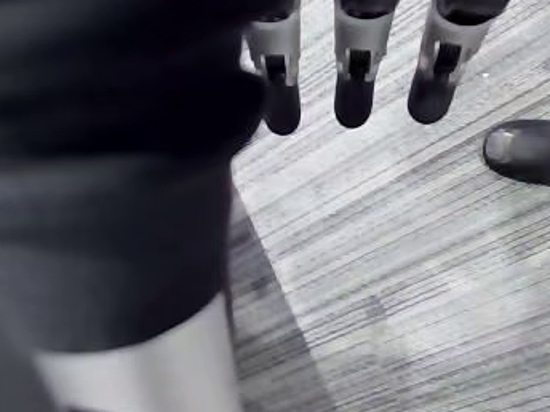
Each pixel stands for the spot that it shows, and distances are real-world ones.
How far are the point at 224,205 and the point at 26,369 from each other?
1.249 ft

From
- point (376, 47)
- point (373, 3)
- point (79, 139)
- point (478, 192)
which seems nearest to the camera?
point (79, 139)

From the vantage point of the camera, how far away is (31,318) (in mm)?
69

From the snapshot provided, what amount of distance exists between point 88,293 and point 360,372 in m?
0.65

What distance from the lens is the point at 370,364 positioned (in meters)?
0.65

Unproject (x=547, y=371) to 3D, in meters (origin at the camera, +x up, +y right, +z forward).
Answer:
(-0.193, 0.317, 0.537)

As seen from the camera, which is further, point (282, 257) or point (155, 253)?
point (282, 257)

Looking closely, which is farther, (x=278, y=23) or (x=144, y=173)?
(x=278, y=23)

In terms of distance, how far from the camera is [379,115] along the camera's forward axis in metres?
0.62

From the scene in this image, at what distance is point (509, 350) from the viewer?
1.830 feet

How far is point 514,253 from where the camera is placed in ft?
1.80

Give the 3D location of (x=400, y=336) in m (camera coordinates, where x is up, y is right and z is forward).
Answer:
(-0.172, 0.166, 0.626)

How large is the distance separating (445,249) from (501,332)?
0.384 feet

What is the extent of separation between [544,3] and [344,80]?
48.4cm

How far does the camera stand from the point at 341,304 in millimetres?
668

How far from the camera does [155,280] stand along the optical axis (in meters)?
0.07

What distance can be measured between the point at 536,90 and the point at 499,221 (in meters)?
0.16

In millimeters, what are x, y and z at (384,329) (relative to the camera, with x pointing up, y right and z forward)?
(-166, 147, 637)

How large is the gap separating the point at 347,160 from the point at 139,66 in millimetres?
612

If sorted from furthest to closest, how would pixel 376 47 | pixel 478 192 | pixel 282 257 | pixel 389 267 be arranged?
pixel 282 257, pixel 389 267, pixel 478 192, pixel 376 47

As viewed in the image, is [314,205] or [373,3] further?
[314,205]

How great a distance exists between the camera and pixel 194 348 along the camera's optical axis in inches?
2.96

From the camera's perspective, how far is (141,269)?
0.07 metres
